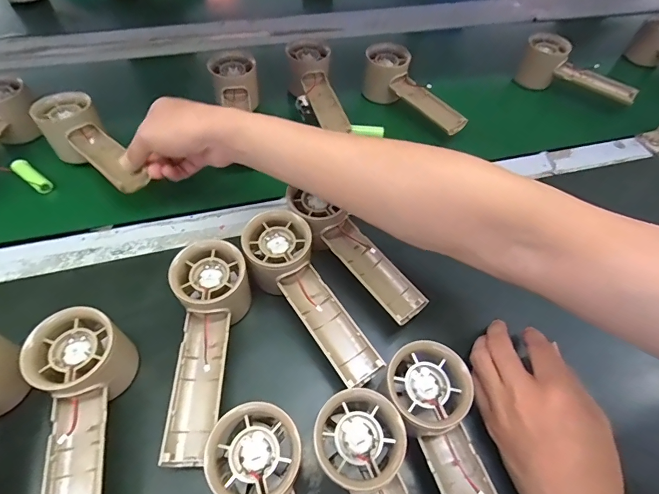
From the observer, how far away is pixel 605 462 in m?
0.24

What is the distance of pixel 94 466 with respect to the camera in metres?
0.25

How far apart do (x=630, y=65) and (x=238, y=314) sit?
2.384 feet

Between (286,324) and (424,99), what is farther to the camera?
(424,99)

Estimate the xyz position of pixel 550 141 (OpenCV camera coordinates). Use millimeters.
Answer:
(361, -173, 629)

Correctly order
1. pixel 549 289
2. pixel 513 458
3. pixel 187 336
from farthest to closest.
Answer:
1. pixel 187 336
2. pixel 513 458
3. pixel 549 289

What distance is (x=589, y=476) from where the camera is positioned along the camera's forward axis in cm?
23.9

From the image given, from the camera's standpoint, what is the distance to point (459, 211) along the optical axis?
9.88 inches

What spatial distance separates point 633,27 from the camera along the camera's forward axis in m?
0.77

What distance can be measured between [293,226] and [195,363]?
0.443ft

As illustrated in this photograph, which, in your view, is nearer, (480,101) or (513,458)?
(513,458)

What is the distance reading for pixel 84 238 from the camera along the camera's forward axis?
37.1 centimetres

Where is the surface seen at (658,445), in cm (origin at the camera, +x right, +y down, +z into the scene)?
(30.0, 18.1, 35.1)

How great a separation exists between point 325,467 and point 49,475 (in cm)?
17.4

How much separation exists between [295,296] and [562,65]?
509 millimetres

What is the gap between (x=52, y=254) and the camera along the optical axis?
361mm

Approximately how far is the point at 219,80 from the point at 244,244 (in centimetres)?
25.3

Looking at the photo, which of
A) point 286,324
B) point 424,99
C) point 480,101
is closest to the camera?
point 286,324

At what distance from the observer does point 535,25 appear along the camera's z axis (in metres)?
0.69

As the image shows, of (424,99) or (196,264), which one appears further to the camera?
(424,99)

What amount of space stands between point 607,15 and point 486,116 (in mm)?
367

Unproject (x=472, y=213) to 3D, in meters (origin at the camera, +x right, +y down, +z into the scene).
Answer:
(0.091, -0.022, 0.247)

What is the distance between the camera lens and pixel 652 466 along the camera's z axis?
352 mm
